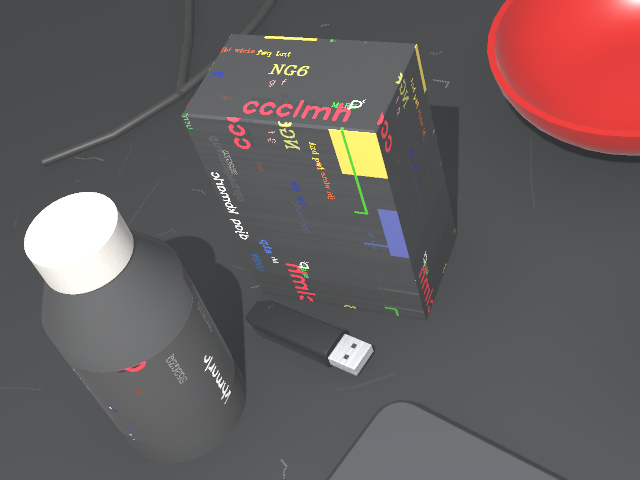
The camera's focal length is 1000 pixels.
Prompt: Would you say the bottle at (134, 329) is behind the USB stick at (308, 336), depth-wise, from the camera's view? Answer in JSON.
Response: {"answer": false}

Prompt: Check whether the distance from the camera to the box at (328, 169) exceeds 20 cm. Answer in JSON.
Response: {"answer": true}

Prompt: What's the as-the-crow-flies distance from the bottle at (134, 329) to the USB stick at (308, 336) (cm)? A rough figure will do. Answer in JSON.
Response: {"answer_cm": 8}

